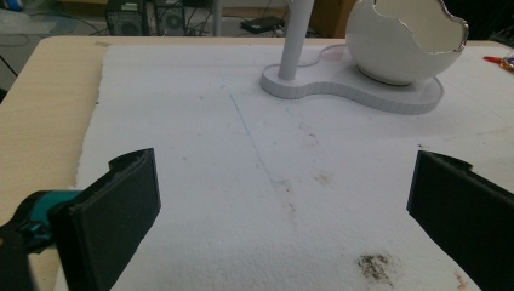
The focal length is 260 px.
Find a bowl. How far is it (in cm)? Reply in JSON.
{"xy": [405, 35], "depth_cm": 27.0}
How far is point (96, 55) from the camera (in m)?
0.354
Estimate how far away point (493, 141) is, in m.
0.293
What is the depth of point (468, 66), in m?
0.461
